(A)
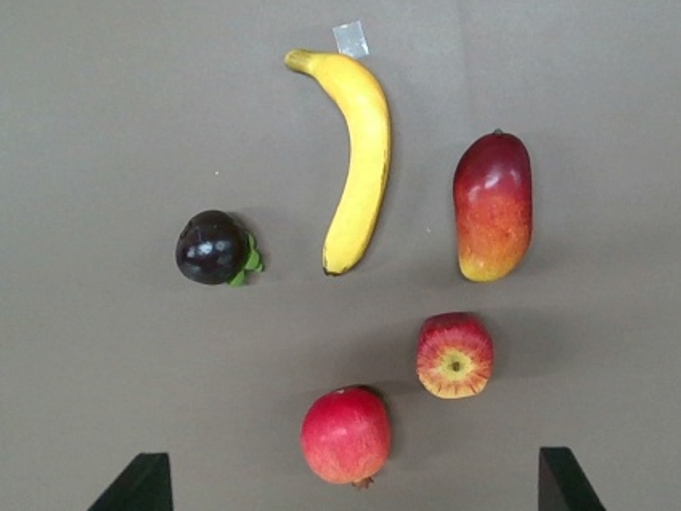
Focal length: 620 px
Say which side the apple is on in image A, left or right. Right
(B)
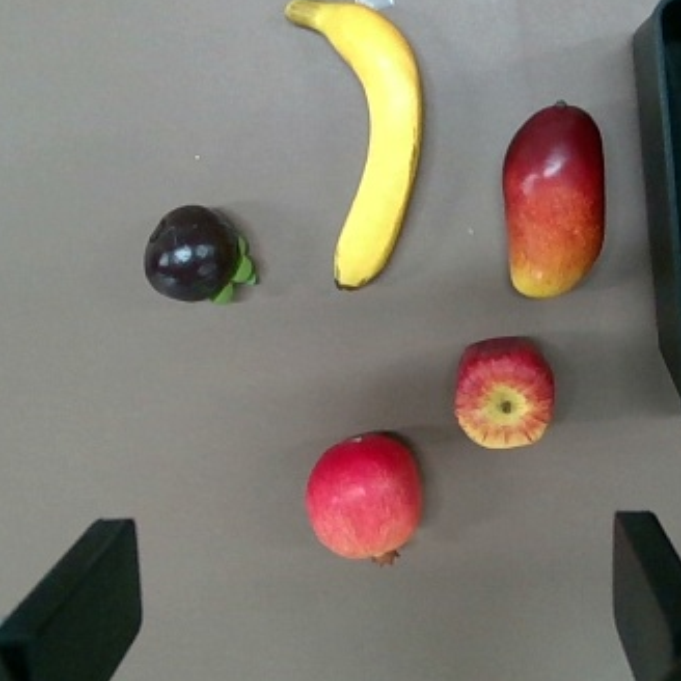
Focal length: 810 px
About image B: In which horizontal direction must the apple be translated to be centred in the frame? Left
